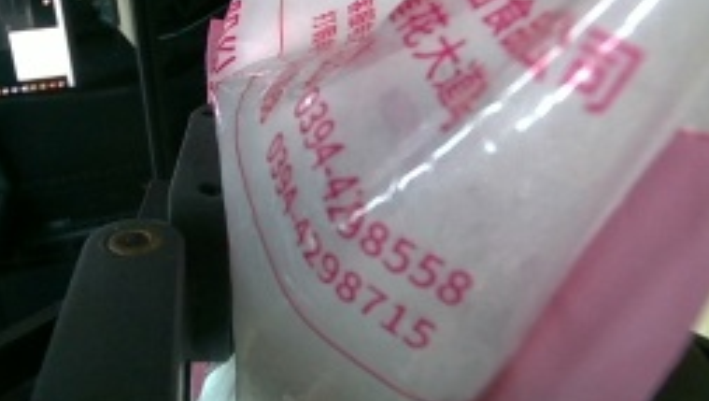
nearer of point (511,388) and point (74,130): point (511,388)
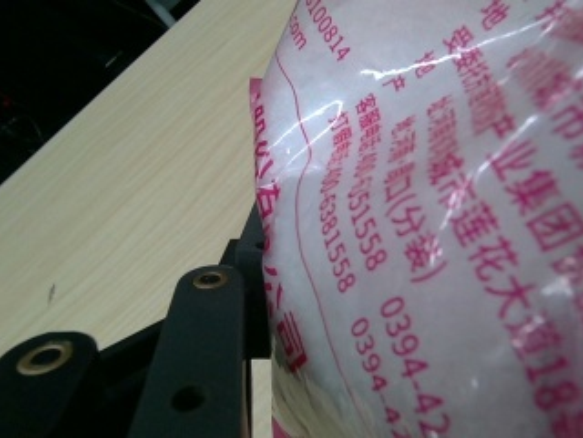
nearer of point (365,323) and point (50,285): point (365,323)
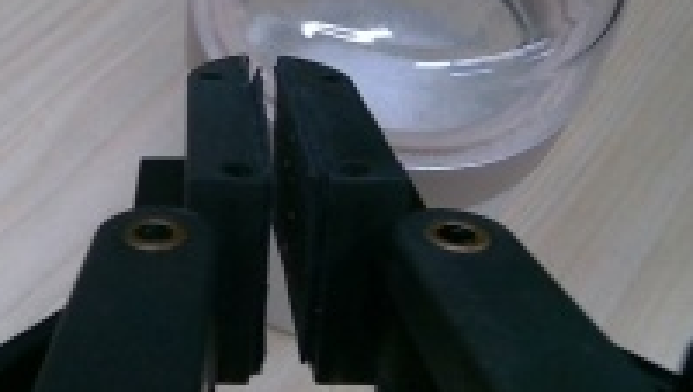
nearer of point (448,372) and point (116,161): point (448,372)
